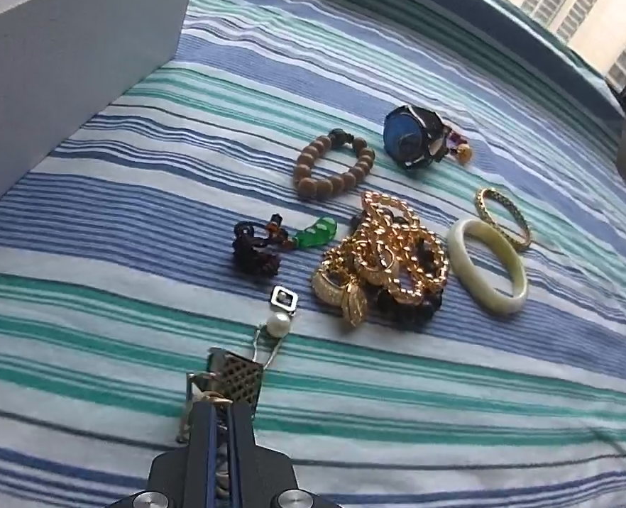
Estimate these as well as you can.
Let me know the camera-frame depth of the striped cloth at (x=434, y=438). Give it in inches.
7.9 inches.
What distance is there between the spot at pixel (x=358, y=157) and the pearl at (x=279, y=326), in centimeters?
15.9 centimeters.
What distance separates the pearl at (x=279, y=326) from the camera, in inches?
7.6 inches.
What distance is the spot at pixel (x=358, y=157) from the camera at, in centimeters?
30.6 centimeters.
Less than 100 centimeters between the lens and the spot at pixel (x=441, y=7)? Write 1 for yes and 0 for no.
1
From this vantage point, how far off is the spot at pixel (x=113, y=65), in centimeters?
22.9 centimeters.
